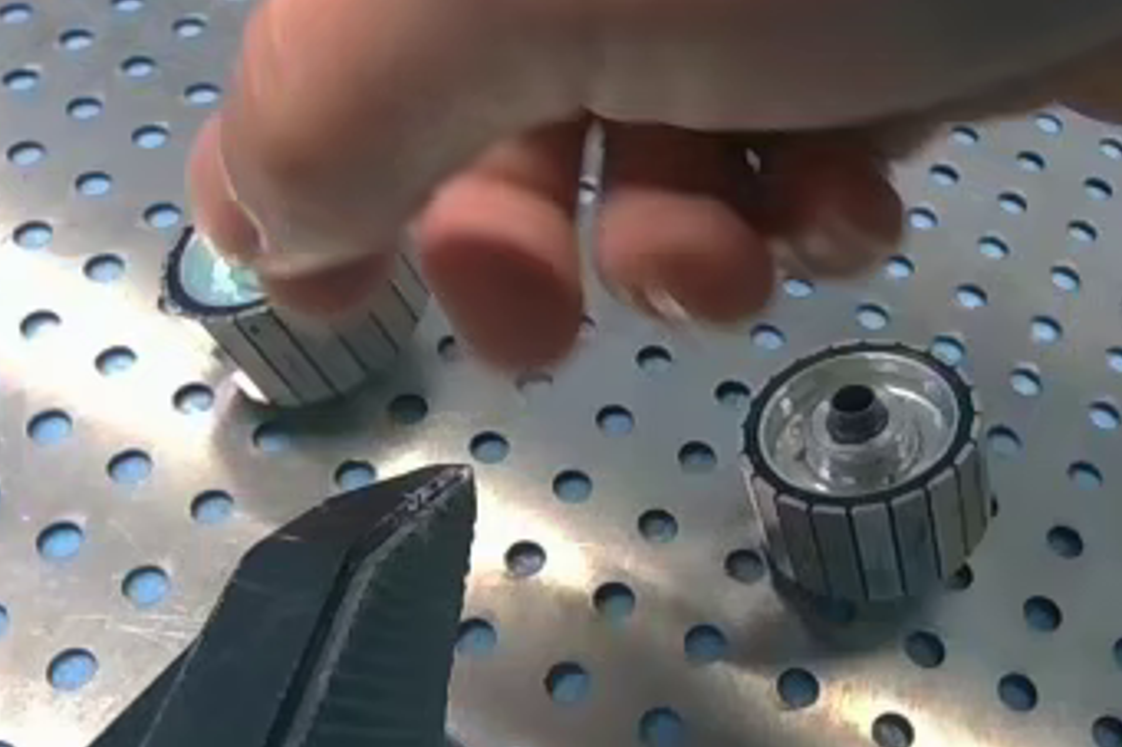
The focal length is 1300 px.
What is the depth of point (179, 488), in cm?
20.8
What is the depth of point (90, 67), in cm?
26.9
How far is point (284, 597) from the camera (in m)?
0.074
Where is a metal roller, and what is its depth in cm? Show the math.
Location: (867, 475)
Endpoints: (847, 348), (886, 601)
Span in the image = √((886 - 847)² + (601 - 348)²) = 256 px
Real span ≈ 4.1 cm
Depth = focal length · real span / span in the image = 1300 · 4.1 / 256 = 20.8 cm
